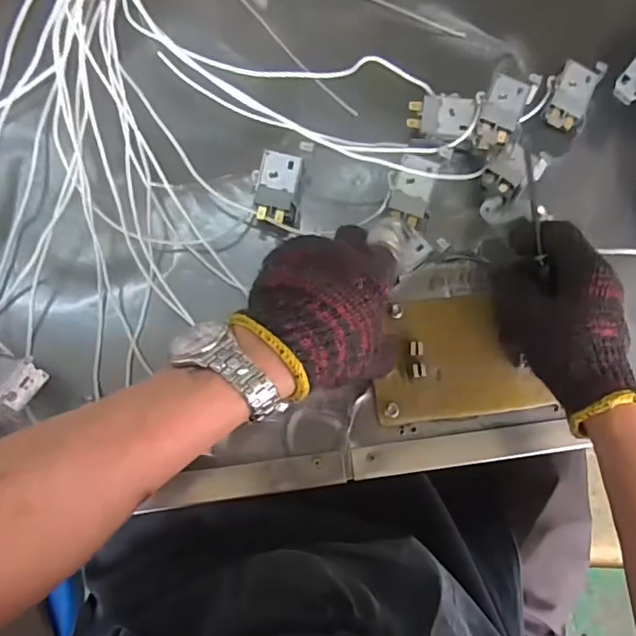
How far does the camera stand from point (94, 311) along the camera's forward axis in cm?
44.2

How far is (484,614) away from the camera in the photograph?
0.425m

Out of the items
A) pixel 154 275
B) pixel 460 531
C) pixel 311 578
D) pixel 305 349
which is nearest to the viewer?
pixel 305 349

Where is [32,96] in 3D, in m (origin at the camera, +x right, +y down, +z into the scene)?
(-0.216, -0.165, 0.469)

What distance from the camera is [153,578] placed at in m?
0.421

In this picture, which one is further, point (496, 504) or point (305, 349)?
point (496, 504)

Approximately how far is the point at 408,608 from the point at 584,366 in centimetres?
22.4

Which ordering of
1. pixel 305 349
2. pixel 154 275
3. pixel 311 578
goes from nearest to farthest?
pixel 305 349
pixel 311 578
pixel 154 275

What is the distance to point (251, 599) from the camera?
383mm

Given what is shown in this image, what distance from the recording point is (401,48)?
0.516 metres

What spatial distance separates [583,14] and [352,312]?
0.396 metres

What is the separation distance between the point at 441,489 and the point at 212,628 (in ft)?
0.893

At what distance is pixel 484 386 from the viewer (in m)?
0.430

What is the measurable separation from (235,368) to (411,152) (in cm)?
24.6

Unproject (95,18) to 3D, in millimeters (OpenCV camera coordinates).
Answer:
(-167, -226, 474)

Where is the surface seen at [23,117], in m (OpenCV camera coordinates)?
(-0.223, -0.149, 0.468)

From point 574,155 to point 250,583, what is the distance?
48.8 cm

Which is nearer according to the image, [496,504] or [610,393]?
[610,393]

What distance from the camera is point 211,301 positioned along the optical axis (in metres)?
0.423

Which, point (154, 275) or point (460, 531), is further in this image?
point (460, 531)

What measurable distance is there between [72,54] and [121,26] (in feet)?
0.147

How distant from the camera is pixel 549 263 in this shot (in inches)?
14.98

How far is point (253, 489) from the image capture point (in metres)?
0.428
